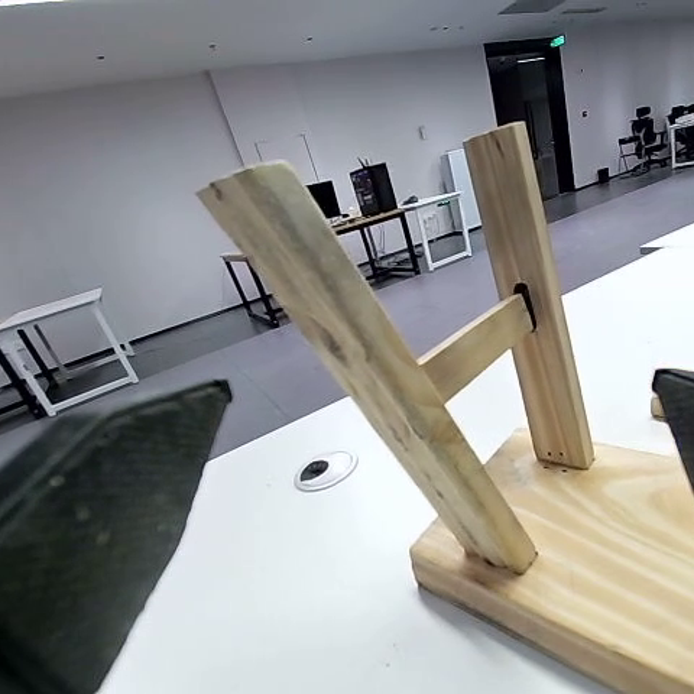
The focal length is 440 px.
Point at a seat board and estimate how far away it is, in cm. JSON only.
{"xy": [625, 593], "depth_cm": 19.6}
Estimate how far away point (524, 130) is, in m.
0.209
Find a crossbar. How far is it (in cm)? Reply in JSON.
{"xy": [473, 344], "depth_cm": 21.0}
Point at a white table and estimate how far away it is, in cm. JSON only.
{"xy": [263, 593], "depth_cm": 27.9}
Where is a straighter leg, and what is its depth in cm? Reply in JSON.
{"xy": [535, 289], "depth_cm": 23.4}
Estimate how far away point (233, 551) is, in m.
0.321
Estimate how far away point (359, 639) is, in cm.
23.6
